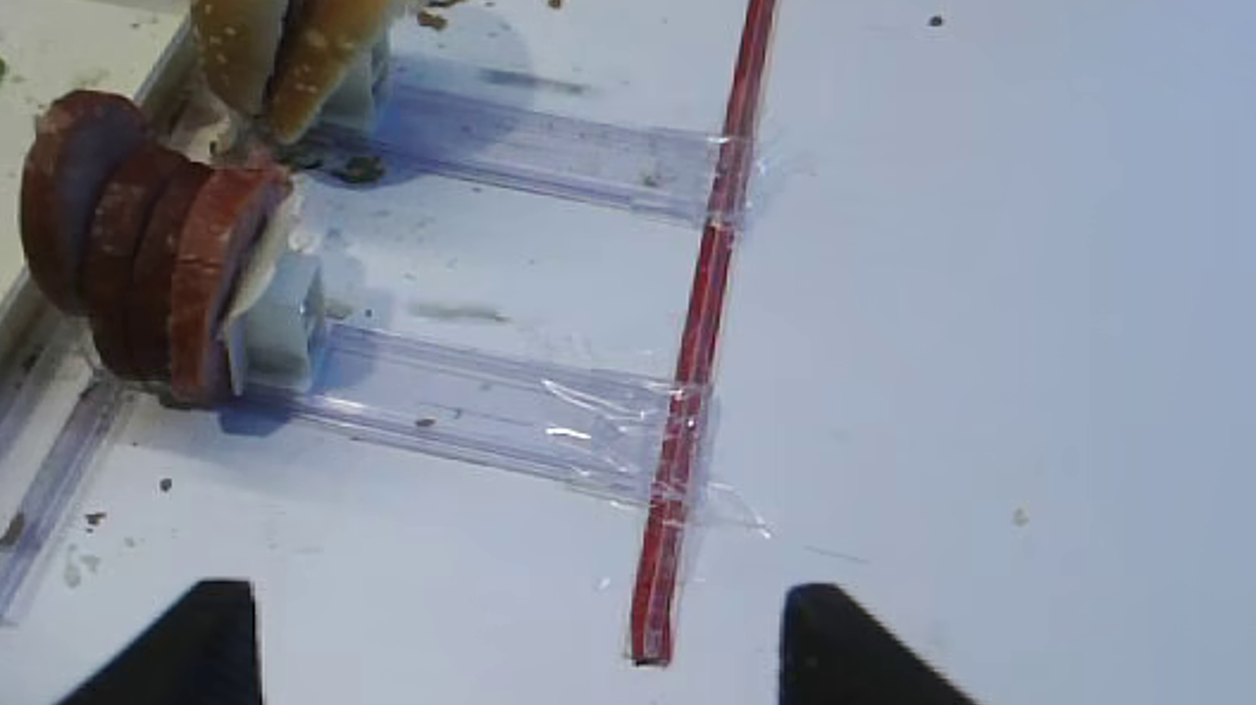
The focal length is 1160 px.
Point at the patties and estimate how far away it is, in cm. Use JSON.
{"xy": [146, 270], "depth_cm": 29.9}
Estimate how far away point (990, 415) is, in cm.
34.7
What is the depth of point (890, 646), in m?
0.10
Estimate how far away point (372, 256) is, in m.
0.38
